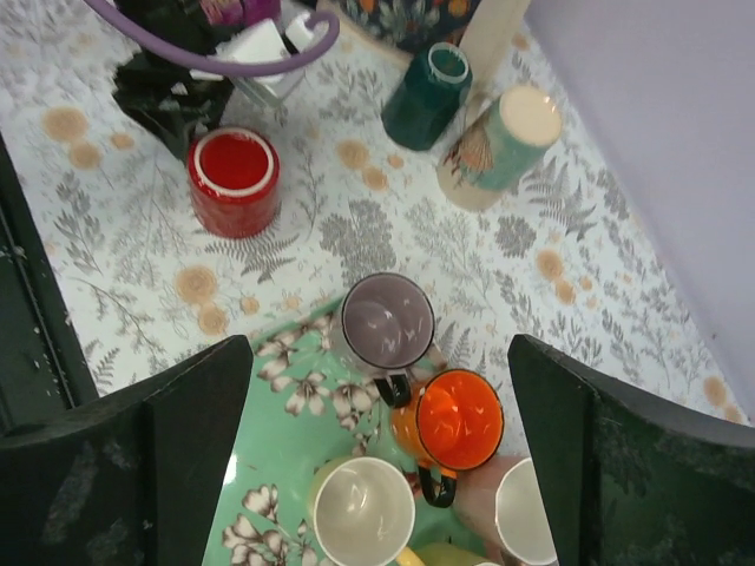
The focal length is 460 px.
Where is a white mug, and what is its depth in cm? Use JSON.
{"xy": [360, 501], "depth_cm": 45.0}
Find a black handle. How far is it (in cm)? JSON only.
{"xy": [394, 388], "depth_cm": 41.8}
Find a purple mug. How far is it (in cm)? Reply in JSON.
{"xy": [383, 321], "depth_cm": 50.1}
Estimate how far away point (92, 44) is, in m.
0.50
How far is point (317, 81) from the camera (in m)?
0.57
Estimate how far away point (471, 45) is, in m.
0.55
